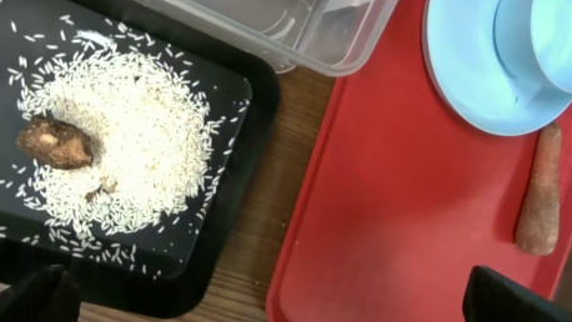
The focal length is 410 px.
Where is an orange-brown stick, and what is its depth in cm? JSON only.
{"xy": [538, 220], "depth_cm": 37.2}
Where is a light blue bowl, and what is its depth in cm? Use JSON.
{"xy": [505, 105], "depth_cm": 36.8}
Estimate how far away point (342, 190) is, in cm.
33.8
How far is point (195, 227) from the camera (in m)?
0.31
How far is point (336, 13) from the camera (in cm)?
26.8
